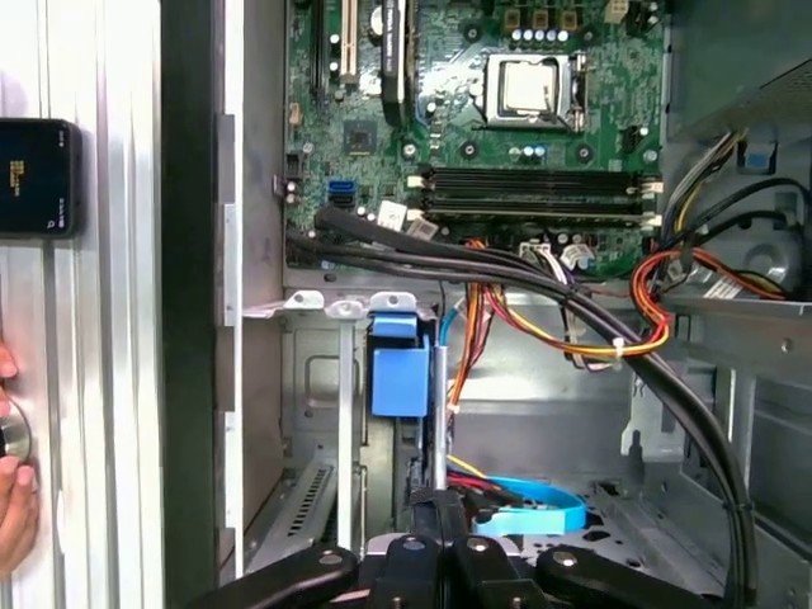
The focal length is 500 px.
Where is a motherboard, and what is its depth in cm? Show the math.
Position in the image: (495, 121)
Endpoints: (287, 133), (658, 140)
Span in pixels = √((658 − 287)² + (140 − 133)²) = 371 px
Real span ≈ 24.2 cm
Depth = focal length × real span / span in pixels = 500 × 24.2 / 371 = 32.6 cm
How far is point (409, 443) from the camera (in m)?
0.200
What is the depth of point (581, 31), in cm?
32.0
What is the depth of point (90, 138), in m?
0.343
